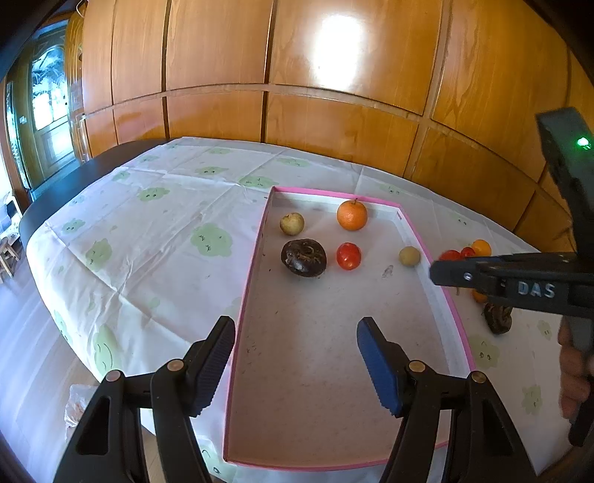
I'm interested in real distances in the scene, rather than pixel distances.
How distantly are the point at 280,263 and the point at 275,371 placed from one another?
0.110 metres

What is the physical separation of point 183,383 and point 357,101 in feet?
1.827

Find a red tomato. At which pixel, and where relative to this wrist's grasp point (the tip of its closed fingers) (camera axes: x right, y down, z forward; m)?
(348,255), offset (0.052, -0.038, 0.090)

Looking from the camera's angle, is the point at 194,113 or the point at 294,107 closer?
the point at 294,107

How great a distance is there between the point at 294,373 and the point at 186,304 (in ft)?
0.366

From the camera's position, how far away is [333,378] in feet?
0.502

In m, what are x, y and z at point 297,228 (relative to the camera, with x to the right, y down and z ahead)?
(0.002, -0.034, 0.251)

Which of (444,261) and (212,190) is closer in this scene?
(444,261)

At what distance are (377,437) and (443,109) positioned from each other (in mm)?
574

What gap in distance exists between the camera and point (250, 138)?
0.551 m

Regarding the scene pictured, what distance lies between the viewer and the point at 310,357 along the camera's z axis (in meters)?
0.164

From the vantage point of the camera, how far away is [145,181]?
0.358m

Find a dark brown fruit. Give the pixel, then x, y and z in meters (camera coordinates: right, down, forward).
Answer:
[303,257], at (0.008, -0.002, 0.202)

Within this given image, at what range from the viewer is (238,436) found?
114mm

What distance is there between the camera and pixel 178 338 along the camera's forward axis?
0.531 ft

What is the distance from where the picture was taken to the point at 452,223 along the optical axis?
360mm

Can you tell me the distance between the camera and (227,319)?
104 millimetres

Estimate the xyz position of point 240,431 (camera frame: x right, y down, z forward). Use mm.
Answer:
(-36, 115, 117)

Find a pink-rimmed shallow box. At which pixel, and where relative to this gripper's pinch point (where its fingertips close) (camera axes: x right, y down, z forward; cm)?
(250,282), offset (-3.6, -1.6, 5.0)

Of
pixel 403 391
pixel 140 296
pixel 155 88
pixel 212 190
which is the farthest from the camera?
pixel 155 88
